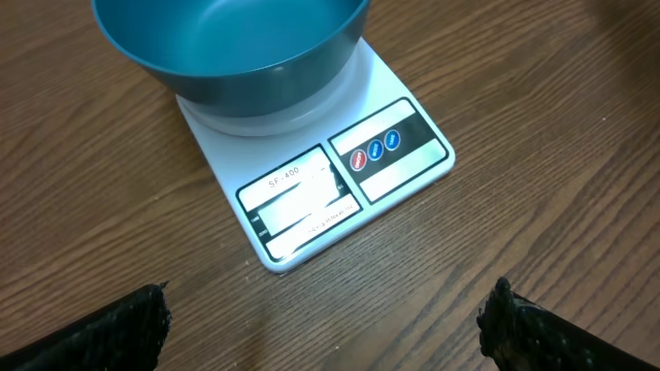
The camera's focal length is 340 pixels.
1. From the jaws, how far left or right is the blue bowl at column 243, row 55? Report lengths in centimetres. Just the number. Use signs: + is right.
-6.5
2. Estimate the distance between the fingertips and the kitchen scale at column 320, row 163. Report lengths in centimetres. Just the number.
14.4
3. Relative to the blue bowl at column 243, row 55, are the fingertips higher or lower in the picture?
lower
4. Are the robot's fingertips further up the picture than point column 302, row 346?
yes
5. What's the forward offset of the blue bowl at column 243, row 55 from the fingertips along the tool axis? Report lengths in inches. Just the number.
7.6
